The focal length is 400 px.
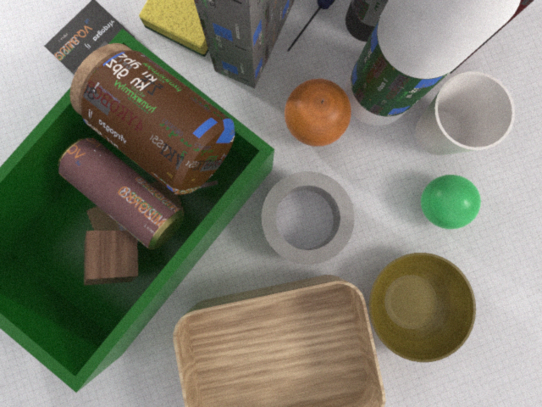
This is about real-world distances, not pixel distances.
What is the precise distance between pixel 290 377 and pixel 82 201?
0.343m

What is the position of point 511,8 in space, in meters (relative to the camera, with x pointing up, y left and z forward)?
(0.140, -0.173, 0.286)

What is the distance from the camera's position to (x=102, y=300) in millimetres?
496

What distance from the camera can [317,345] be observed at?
0.495 meters

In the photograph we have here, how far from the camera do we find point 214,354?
1.616 ft

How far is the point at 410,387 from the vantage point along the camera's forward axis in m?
0.496

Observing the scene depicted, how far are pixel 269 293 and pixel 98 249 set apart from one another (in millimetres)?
187

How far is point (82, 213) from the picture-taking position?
1.657 feet

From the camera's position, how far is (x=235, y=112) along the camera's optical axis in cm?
52.3

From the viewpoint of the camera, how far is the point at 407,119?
1.726 feet

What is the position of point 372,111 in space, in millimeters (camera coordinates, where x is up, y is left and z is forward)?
(111, -123, 480)

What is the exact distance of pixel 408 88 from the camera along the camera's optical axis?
1.298 feet

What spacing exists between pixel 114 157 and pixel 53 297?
0.196 metres

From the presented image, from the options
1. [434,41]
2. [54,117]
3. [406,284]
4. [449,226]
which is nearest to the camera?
[434,41]

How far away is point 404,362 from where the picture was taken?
49.8 centimetres

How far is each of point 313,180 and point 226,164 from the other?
0.393ft

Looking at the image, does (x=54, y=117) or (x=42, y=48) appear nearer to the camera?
(x=54, y=117)

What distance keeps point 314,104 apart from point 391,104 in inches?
3.38

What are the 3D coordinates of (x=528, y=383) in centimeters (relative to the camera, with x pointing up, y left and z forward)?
(-22.7, -32.4, 49.9)

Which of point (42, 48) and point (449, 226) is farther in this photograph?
point (42, 48)

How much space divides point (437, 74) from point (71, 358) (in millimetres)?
446

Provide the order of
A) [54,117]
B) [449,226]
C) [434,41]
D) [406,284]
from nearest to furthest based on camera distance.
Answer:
[434,41] → [54,117] → [449,226] → [406,284]
